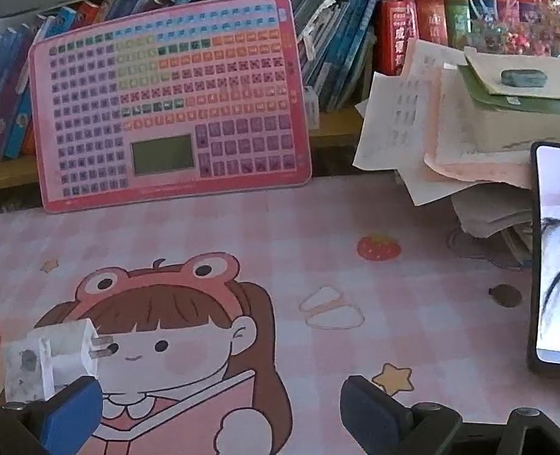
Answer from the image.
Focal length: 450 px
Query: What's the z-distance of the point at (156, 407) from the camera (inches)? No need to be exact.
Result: About 10 in
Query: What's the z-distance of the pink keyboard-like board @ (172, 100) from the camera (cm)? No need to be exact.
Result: About 47 cm
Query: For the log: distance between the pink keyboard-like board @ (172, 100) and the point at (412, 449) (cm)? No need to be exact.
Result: About 46 cm
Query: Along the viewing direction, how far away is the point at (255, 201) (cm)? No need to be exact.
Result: About 46 cm
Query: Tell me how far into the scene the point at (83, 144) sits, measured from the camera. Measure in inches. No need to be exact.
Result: About 19 in
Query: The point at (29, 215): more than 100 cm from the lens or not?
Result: No
